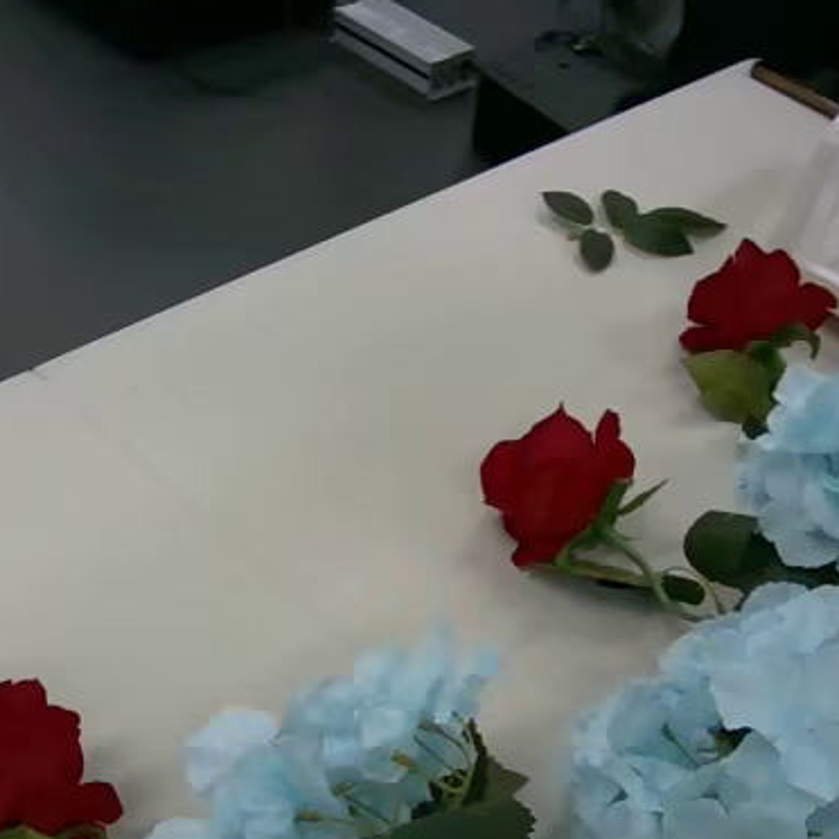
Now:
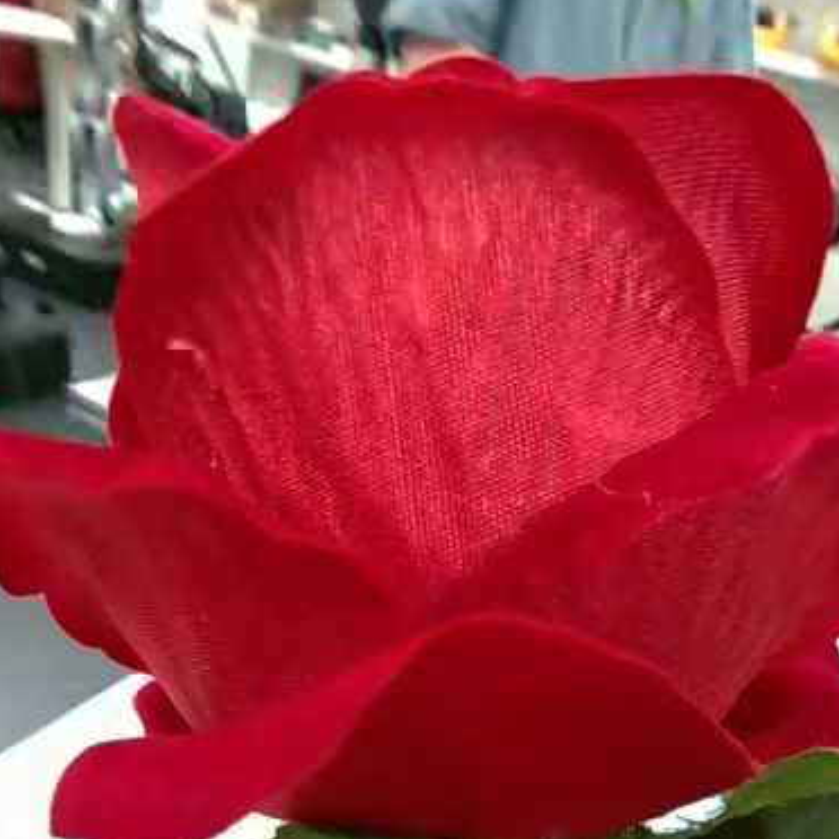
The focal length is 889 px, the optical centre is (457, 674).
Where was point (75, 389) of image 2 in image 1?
[341, 10]
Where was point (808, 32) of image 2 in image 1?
out of view
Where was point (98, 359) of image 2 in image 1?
out of view
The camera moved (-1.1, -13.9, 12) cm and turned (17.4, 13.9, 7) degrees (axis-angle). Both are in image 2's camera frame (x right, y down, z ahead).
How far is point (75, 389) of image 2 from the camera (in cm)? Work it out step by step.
Match in image 1: (341, 10)
Lens distortion: too large to triangulate
Estimated depth ≈ 258.5 cm
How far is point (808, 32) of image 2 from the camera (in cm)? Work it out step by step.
Match in image 1: out of view, so can't triangulate
Estimated depth ≈ 435.6 cm
